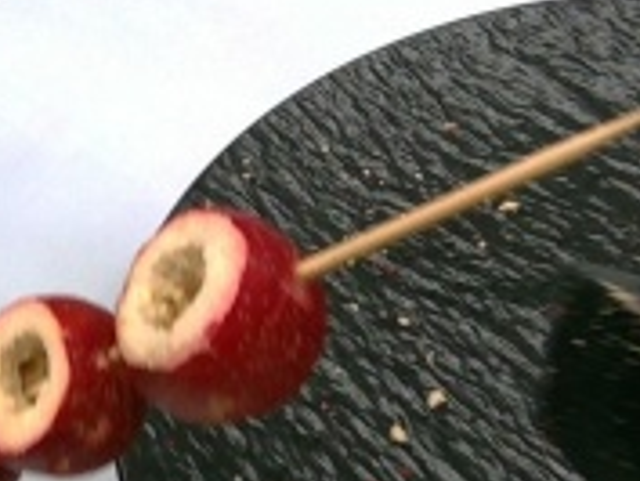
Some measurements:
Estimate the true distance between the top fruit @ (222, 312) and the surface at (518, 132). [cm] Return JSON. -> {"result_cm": 16}
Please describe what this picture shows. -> The picture shows round red fruits with hollowed, pale openings threaded on a thin wooden skewer above a dark, textured round surface scattered with small crumbs.
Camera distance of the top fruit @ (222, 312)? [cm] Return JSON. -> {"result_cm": 9}
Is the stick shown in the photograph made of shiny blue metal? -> No, the stick is light brown and appears to be made of wood.
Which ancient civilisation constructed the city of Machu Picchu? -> Machu Picchu was constructed by the Inca civilisation in the fifteenth century.
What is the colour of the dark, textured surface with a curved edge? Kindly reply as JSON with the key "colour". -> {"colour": "black"}
